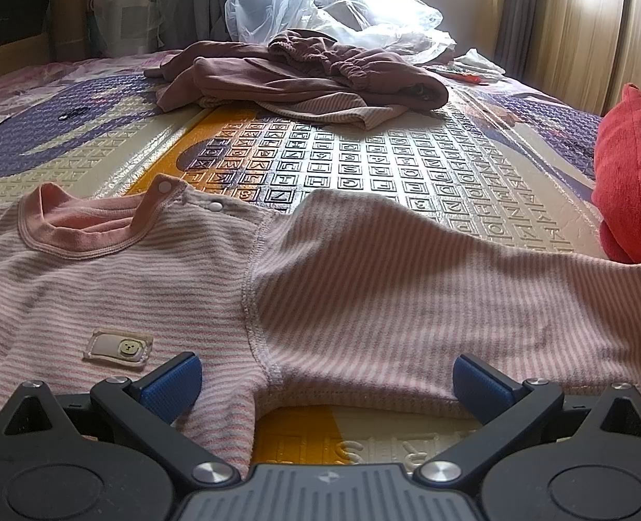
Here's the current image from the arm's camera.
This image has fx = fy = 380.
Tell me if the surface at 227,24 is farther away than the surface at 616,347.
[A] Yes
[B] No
[A] Yes
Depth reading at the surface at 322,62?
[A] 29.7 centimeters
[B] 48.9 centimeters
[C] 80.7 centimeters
[B] 48.9 centimeters
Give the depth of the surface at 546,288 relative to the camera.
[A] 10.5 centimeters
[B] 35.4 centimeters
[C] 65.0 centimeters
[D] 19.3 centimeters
[D] 19.3 centimeters
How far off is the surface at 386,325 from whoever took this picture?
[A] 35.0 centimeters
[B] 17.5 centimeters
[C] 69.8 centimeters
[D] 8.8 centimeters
[B] 17.5 centimeters
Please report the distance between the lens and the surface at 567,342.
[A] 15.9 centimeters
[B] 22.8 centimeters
[A] 15.9 centimeters
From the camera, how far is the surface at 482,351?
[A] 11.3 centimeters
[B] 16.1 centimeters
[B] 16.1 centimeters
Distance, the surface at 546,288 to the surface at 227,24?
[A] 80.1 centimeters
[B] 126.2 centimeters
[B] 126.2 centimeters
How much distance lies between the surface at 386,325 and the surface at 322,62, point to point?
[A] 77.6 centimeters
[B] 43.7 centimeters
[B] 43.7 centimeters
